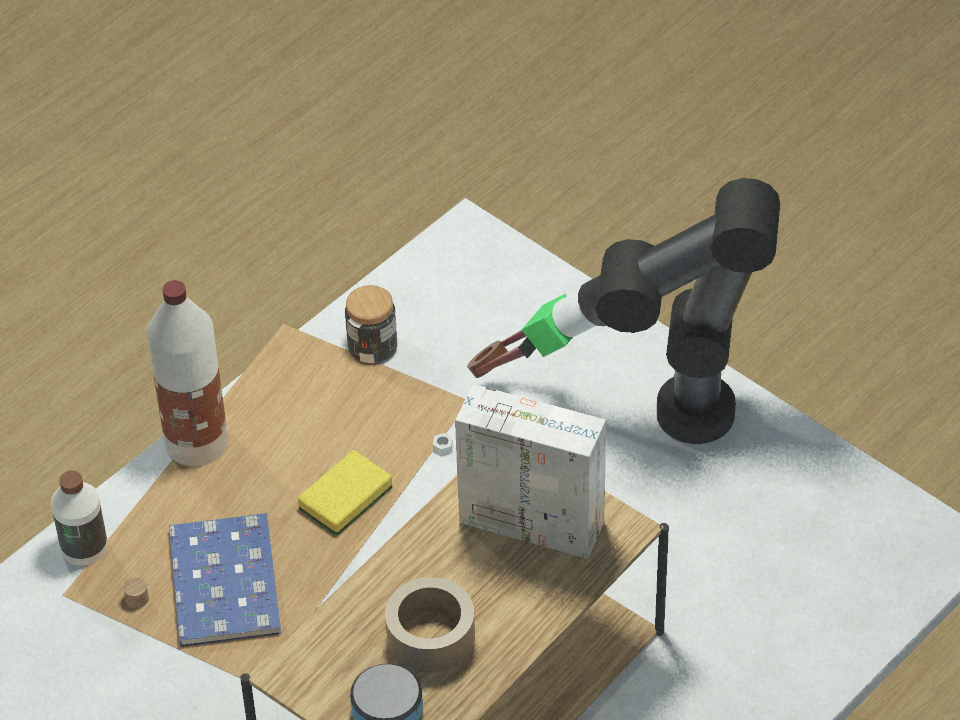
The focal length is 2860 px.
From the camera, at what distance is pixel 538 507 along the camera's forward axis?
3489mm

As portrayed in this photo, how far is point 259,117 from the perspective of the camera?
5748 mm

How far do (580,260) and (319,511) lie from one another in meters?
1.724

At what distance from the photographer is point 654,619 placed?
3.741 meters

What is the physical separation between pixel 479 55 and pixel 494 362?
2074 mm

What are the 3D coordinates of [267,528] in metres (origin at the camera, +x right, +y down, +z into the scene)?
(-0.285, 0.226, 3.836)

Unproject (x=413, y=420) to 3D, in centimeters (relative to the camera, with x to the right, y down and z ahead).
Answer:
(-9.3, 8.4, 397.5)

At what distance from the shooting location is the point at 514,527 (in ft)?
11.604

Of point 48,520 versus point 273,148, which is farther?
point 273,148

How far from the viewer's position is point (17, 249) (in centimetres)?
551.7

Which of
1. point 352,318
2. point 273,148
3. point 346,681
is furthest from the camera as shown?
point 273,148

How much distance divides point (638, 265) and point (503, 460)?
1.276 ft

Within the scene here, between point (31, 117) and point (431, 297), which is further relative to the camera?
point (31, 117)

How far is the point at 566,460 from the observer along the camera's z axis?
3402mm

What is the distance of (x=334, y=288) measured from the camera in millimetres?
5430

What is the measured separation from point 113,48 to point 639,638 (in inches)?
101.95

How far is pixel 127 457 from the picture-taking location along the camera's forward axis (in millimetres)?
5163
